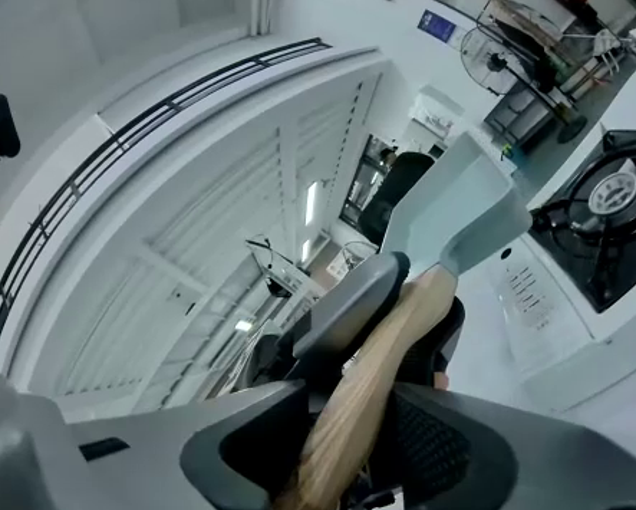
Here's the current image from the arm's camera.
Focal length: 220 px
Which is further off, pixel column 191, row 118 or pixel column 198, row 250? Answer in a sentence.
When pixel column 191, row 118 and pixel column 198, row 250 are compared by camera distance, the farther is pixel column 198, row 250.

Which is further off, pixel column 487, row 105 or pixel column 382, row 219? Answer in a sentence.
When pixel column 487, row 105 and pixel column 382, row 219 are compared by camera distance, the farther is pixel column 487, row 105.

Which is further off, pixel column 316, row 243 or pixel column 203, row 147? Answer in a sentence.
When pixel column 316, row 243 and pixel column 203, row 147 are compared by camera distance, the farther is pixel column 316, row 243.

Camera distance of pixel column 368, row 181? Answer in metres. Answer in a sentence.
The estimated depth of pixel column 368, row 181 from the camera is 4.75 m.

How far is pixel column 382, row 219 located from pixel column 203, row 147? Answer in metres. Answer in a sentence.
A straight line from pixel column 382, row 219 to pixel column 203, row 147 would be 1.49 m long.

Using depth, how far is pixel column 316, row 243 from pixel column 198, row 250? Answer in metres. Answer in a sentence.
A straight line from pixel column 316, row 243 to pixel column 198, row 250 would be 2.85 m long.

